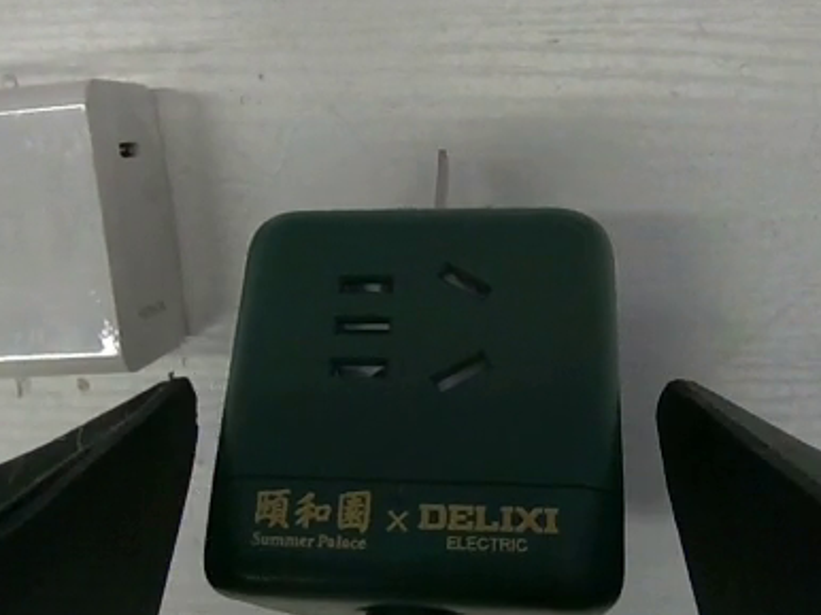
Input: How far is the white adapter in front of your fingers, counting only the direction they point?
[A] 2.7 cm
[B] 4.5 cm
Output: [A]
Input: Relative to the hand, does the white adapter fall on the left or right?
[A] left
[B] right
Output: [A]
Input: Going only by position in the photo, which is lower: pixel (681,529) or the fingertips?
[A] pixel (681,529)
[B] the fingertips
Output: [A]
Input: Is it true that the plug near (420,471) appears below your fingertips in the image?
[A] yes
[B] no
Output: [A]
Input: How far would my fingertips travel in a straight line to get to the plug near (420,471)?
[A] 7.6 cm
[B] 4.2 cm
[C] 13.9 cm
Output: [B]
